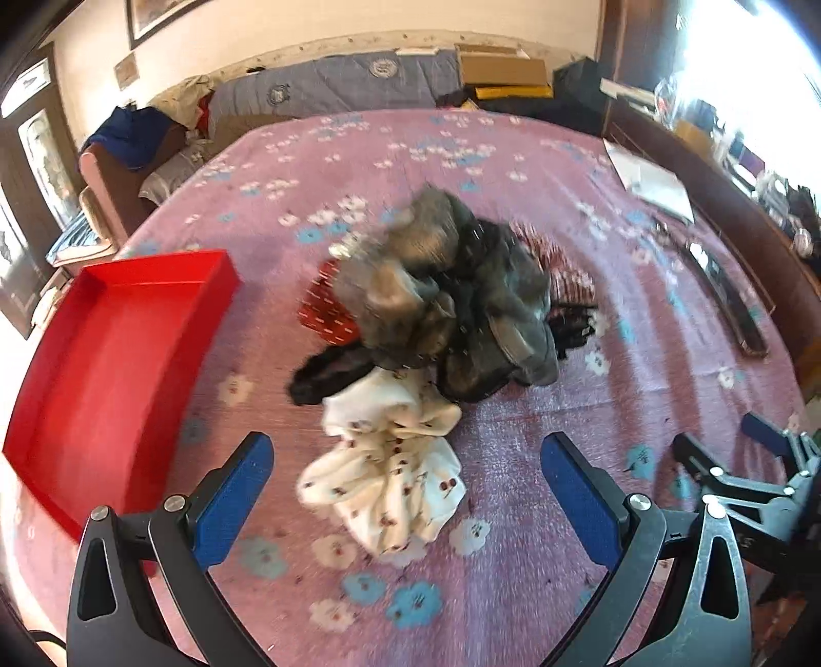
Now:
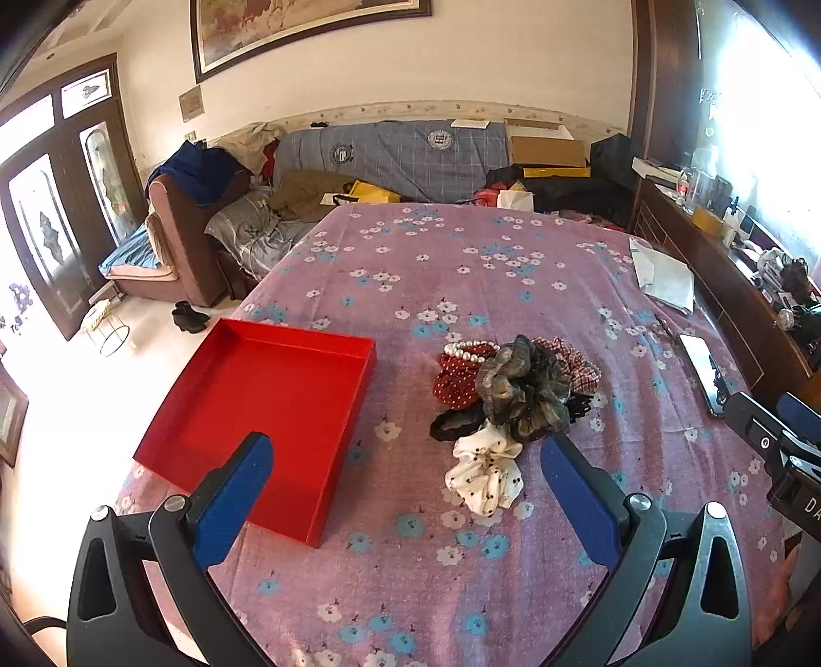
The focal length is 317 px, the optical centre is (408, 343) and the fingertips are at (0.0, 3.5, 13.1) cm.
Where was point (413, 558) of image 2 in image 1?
[274, 613]
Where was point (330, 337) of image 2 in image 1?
[177, 255]
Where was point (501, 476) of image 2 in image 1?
[410, 480]
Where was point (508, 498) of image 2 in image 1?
[432, 523]
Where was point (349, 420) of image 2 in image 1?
[166, 374]
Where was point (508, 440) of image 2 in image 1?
[426, 401]
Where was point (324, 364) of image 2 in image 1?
[170, 299]
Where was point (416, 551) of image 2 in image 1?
[276, 602]
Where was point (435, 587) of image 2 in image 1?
[314, 663]
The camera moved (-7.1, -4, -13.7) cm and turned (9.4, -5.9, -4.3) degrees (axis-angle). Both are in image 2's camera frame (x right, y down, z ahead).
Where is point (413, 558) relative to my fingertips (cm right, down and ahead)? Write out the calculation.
In image 1: (274, 613)
Lens distortion: too large to triangulate
Estimated depth ≈ 22.2 cm
Right of the camera ≈ 0.4 cm
Down from the camera ≈ 18.2 cm
From the fingertips = (right, down, depth) − fingertips = (0.4, 18.2, 22.2) − (0.0, 3.5, 13.1) = (0.4, 14.7, 9.1) cm
Is that point where the fingertips would close? no
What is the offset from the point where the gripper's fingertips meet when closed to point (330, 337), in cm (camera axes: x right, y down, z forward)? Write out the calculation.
In image 1: (177, 255)
Lens distortion: too large to triangulate
Estimated depth ≈ 36.9 cm
Right of the camera ≈ -9.3 cm
Down from the camera ≈ -0.6 cm
From the fingertips = (right, down, depth) − fingertips = (-9.3, -0.6, 36.9) − (0.0, 3.5, 13.1) = (-9.3, -4.1, 23.8) cm
Is that point where the fingertips would close? no
